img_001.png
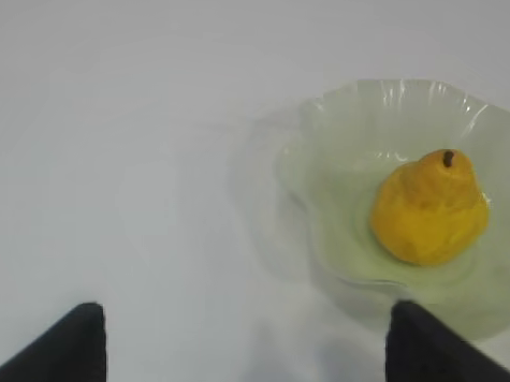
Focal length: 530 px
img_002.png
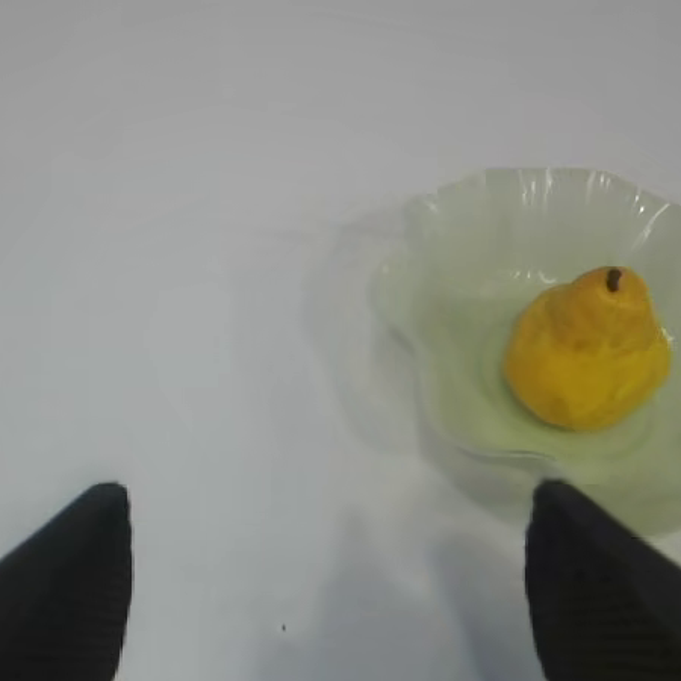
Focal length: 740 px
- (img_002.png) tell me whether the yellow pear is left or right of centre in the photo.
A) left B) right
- B
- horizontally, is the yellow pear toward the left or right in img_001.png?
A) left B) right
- B
